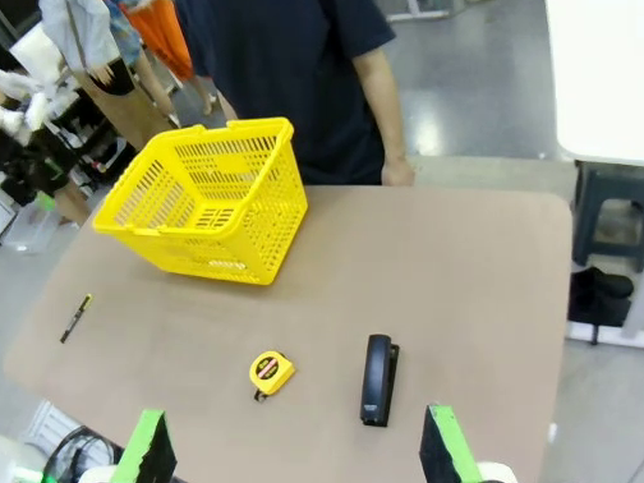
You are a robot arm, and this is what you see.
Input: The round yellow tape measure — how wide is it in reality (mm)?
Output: 60 mm
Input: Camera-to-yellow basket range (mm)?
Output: 998 mm
